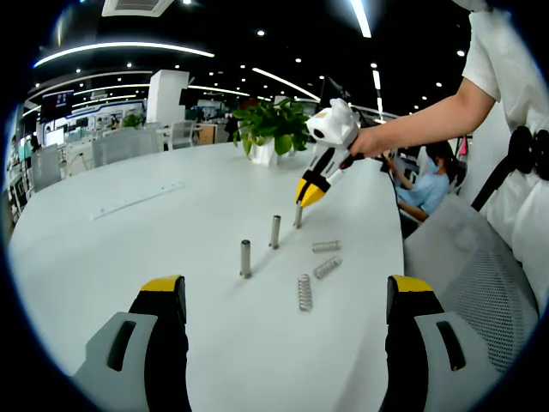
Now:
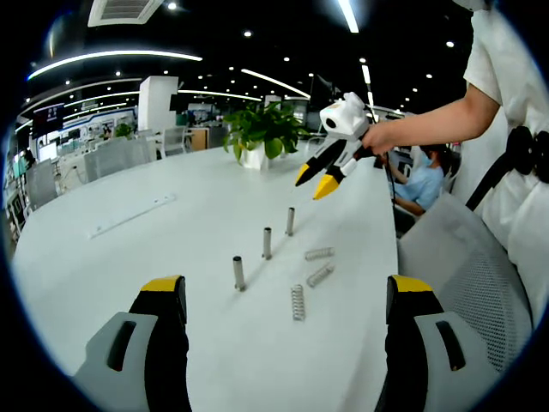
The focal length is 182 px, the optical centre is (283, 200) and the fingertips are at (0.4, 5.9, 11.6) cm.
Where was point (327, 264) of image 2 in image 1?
[334, 257]
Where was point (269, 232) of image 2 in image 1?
[279, 220]
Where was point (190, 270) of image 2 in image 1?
[193, 258]
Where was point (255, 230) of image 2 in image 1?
[262, 220]
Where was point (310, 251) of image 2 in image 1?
[318, 243]
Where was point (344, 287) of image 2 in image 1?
[349, 281]
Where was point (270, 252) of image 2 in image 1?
[277, 242]
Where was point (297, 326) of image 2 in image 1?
[301, 317]
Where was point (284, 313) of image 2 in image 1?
[289, 303]
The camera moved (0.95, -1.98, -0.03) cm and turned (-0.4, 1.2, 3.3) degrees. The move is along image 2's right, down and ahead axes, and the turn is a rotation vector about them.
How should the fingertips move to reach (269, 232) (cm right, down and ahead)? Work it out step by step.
In image 1: (279, 220)
Lens distortion: small
With the camera's turn undone = (279, 220) rotated by (0.4, -1.2, -3.3) degrees = (276, 219)
Parallax in y = 219 - 232 = -13 px
Pixels from centre = 219 - 200 = 19 px
Depth = (focal length * move down - pixels from centre * move ahead) / parallax = (182 * (-1.98) - 19 * (-0.03)) / (-13) = (-360.36 - (-0.57)) / (-13) = -359.79 / (-13) = 27.7 cm
Right of the camera = (x - centre x) * depth / focal length = (269 - 283) * 27.7 / 182 = -2.1 cm
Down from the camera = (y - centre y) * depth / focal length = (232 - 200) * 27.7 / 182 = 4.9 cm
From the fingertips = (right, down, depth) - fingertips = (-2.1, 4.9, 27.7) - (0.4, 5.9, 11.6) = (-2.5, -1.0, 16.1) cm
Between the fingers? no
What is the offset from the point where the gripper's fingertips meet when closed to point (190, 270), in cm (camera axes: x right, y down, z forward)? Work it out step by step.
In image 1: (193, 258)
Lens distortion: too large to triangulate
Estimated depth ≈ 24.3 cm
Right of the camera ≈ -14.4 cm
Down from the camera ≈ 10.9 cm
From the fingertips = (right, down, depth) - fingertips = (-14.4, 10.9, 24.3) - (0.4, 5.9, 11.6) = (-14.8, 5.0, 12.7) cm
Between the fingers? no
